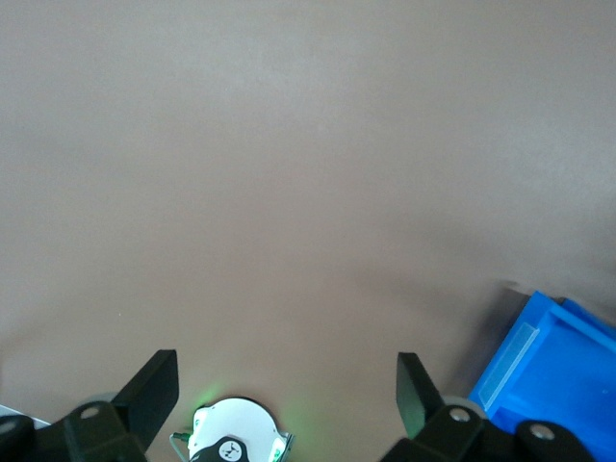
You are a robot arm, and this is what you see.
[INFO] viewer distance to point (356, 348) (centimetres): 65.1
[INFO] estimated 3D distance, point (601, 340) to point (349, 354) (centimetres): 36.2
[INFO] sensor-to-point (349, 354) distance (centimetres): 65.6
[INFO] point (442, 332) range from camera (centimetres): 62.5
